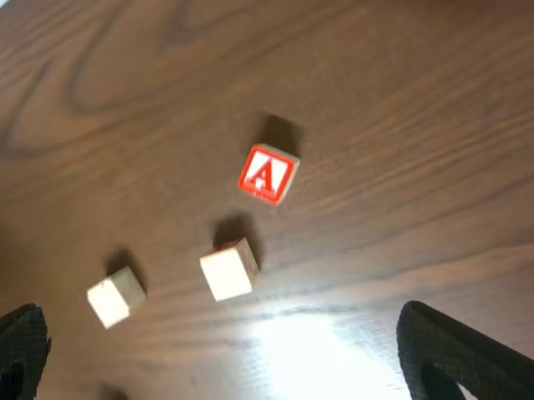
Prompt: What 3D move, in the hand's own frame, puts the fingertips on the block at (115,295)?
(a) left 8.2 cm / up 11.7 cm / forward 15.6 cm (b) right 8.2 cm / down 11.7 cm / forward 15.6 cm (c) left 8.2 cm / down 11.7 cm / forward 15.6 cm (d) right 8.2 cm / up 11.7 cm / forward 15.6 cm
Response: c

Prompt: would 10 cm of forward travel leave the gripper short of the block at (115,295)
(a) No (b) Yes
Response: b

